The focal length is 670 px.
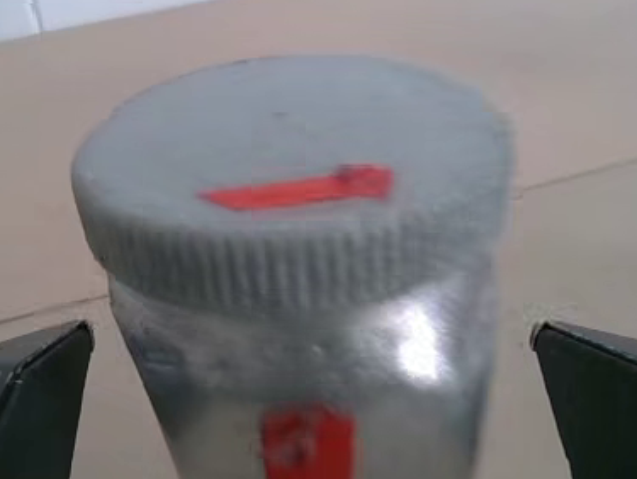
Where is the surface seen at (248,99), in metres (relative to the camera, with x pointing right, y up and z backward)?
(-0.009, 0.017, -0.082)

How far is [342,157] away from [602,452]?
0.051 m

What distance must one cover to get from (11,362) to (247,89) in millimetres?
44

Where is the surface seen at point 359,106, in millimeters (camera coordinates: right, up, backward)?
(4, 15, -80)

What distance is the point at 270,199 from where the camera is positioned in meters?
0.063

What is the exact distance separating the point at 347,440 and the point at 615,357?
35mm

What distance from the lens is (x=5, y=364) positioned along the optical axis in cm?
7.2

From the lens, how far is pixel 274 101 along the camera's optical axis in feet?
0.267

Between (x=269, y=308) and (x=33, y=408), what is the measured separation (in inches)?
1.23

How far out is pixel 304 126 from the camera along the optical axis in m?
0.075

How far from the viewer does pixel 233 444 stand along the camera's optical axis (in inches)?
2.89

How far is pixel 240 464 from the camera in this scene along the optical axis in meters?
0.075

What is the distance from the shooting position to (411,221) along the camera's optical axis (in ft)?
0.202

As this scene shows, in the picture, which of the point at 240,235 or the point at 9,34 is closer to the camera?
the point at 240,235

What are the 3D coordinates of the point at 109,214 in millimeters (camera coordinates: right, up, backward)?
(-20, 2, -62)

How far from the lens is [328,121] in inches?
3.02

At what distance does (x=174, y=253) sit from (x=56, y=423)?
0.034m

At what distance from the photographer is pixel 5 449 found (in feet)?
0.210
